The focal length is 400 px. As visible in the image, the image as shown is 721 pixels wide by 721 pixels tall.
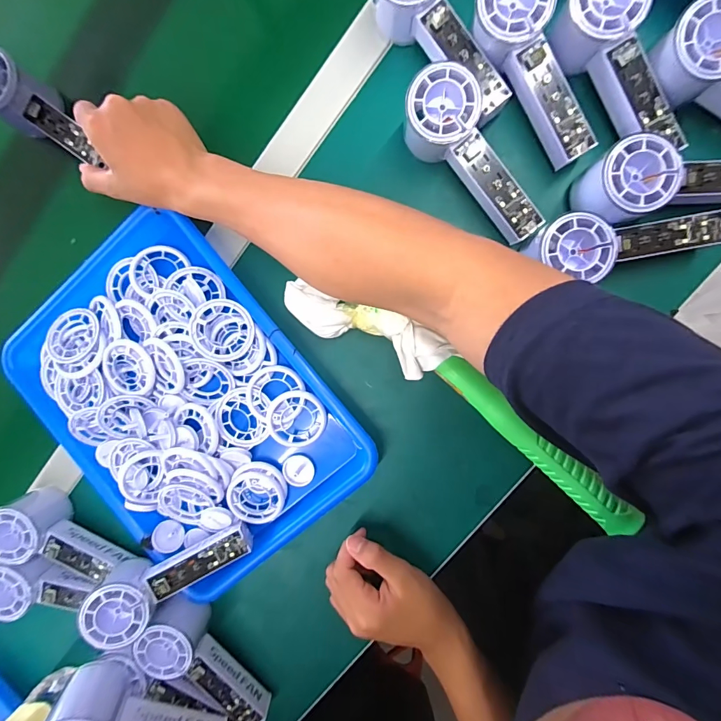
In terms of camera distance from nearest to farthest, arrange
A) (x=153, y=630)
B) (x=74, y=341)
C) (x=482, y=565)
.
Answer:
(x=153, y=630) < (x=74, y=341) < (x=482, y=565)

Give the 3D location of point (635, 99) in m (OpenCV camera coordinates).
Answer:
(0.215, -0.205, 0.316)

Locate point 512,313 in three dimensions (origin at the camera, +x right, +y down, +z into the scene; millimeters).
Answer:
(84, -26, 222)

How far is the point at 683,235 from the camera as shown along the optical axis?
0.318 metres

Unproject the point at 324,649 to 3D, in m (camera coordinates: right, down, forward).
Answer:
(-0.038, 0.304, 0.417)

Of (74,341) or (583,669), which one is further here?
(74,341)

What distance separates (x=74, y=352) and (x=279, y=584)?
0.317 metres

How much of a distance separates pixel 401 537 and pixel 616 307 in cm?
28.7

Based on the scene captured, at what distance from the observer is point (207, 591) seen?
0.391 m

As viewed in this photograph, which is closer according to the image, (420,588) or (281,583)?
(420,588)

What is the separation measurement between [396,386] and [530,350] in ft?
0.589

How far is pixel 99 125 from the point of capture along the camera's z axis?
0.325 meters

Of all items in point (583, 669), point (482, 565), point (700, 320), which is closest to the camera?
point (583, 669)

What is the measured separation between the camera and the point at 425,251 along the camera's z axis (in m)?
0.243

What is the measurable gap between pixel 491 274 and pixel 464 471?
21.9 cm

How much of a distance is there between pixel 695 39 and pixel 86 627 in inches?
26.07

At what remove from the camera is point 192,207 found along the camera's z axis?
0.333m

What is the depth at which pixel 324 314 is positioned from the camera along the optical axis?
0.337m

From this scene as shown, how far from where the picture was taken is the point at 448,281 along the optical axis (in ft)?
0.781

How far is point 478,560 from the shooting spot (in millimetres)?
584

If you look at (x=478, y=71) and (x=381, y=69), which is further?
(x=381, y=69)

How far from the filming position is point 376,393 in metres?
0.386

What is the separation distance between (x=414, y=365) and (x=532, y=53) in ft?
0.862
